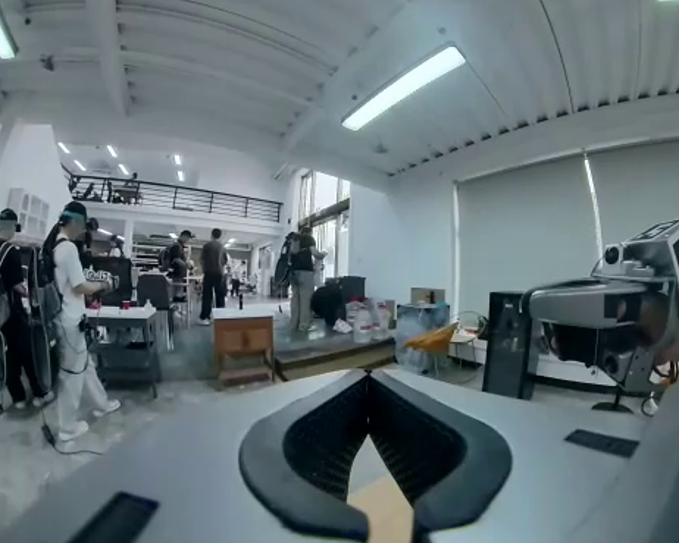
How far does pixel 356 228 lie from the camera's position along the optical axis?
15.011 ft

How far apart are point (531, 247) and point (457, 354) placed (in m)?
1.670

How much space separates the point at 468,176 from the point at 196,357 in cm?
409.4

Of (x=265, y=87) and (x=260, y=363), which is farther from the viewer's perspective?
(x=260, y=363)

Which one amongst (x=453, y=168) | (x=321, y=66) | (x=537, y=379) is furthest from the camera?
(x=453, y=168)

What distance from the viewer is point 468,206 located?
2691mm

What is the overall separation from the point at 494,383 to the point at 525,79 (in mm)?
2768

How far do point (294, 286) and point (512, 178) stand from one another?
3.409 metres

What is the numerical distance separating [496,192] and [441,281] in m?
1.439

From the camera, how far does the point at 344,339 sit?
128.65 inches

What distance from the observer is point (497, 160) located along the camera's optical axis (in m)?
2.136

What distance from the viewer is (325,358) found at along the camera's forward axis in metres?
2.730

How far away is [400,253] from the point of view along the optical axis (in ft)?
11.880

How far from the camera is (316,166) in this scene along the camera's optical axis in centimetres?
287.7

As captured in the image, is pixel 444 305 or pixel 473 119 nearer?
pixel 473 119

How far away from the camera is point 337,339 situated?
3.268m

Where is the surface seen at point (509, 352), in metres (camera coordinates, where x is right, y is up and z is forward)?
(1.399, -0.721, 1.502)

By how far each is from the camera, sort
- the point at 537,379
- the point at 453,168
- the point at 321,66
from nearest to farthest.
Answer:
1. the point at 321,66
2. the point at 537,379
3. the point at 453,168

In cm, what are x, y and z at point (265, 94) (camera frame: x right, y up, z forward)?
(-79.0, 173.8, 179.5)

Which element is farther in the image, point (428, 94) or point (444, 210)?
point (444, 210)

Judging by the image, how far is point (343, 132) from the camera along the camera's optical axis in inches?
97.15

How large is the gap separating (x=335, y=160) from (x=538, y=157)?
2.670 metres

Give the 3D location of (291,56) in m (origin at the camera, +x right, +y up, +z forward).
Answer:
(-0.443, 1.719, 1.326)
